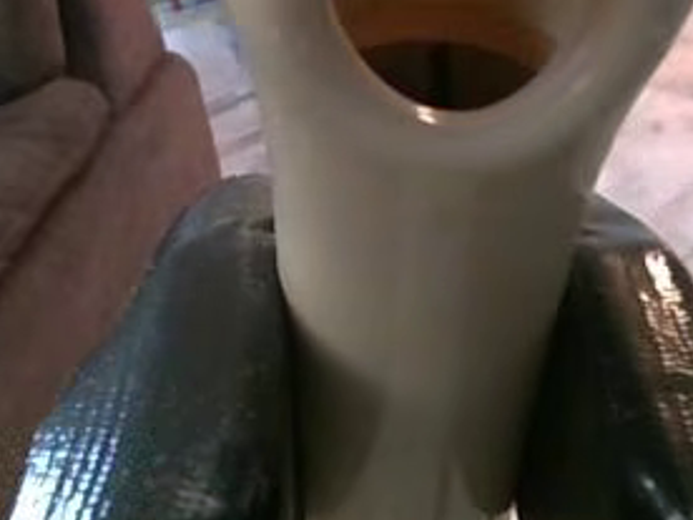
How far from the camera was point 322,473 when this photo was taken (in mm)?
82

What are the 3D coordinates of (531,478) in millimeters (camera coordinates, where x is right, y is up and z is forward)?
(14, -16, 80)

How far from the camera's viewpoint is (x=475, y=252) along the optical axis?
0.064 metres

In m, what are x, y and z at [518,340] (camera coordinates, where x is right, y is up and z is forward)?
(0.012, -0.005, 0.070)

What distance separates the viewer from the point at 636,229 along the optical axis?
0.337 ft

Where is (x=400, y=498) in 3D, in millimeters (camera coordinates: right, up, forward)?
(4, -18, 83)

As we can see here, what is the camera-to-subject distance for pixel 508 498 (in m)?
0.087

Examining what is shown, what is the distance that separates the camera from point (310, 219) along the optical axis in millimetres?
66

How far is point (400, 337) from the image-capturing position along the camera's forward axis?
2.75 inches

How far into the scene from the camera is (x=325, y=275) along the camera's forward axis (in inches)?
2.70

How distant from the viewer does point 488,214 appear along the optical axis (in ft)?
0.205

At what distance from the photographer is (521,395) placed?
0.247 feet
